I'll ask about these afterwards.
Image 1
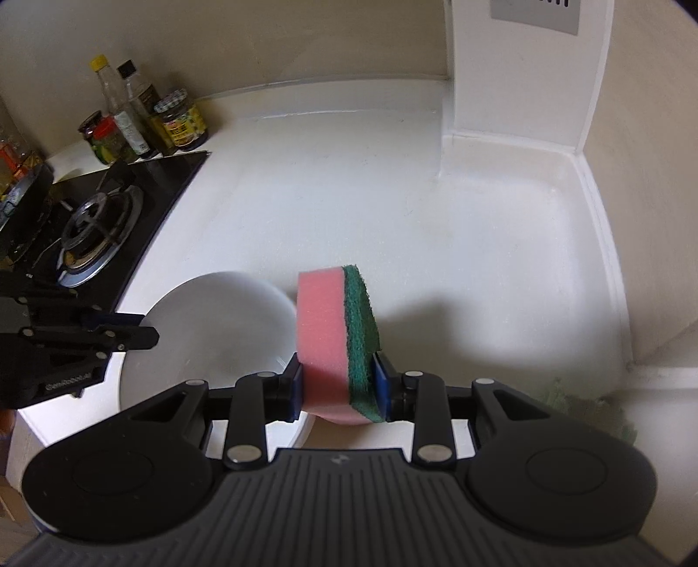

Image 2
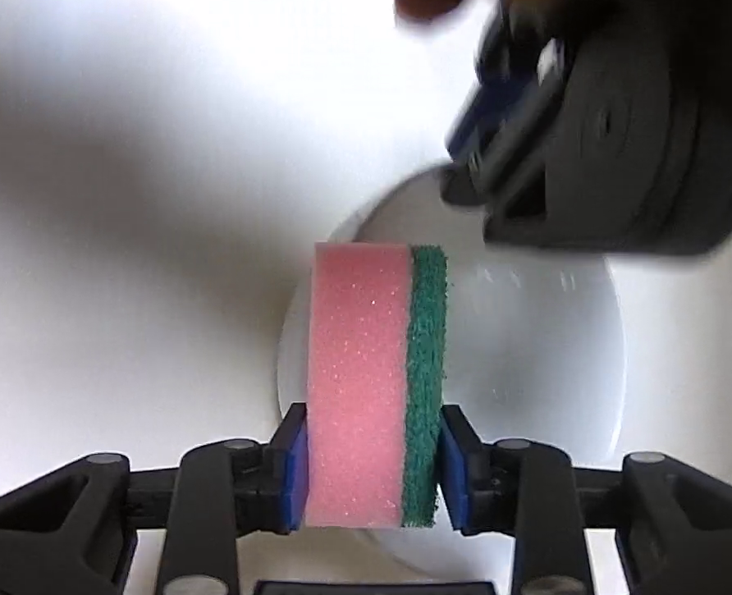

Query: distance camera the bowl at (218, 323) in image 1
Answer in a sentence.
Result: From where the picture was taken, the bowl at (218, 323) in image 1 is about 256 millimetres away.
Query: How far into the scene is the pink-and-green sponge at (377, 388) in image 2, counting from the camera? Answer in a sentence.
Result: Measured from the camera, the pink-and-green sponge at (377, 388) in image 2 is 125 millimetres away.
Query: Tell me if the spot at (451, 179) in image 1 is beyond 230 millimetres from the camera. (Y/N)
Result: Y
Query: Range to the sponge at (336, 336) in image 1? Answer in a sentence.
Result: The depth of the sponge at (336, 336) in image 1 is 133 millimetres.
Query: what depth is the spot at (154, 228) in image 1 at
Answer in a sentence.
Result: The spot at (154, 228) in image 1 lies at roughly 400 millimetres from the camera.
